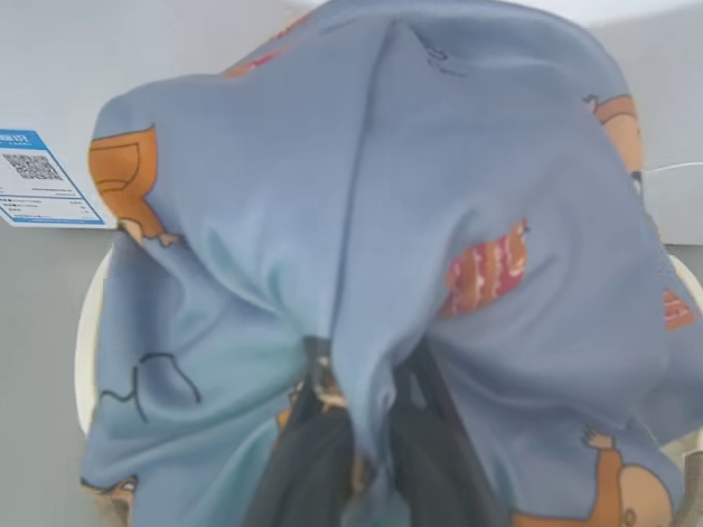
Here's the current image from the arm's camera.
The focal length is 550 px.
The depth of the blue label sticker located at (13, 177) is 31.9 centimeters.
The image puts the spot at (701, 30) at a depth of 22.2 centimeters.
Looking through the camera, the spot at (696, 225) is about 37.5 centimeters away.
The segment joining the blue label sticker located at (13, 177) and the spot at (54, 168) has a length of 2.9 centimeters.
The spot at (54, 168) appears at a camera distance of 31.1 centimeters.
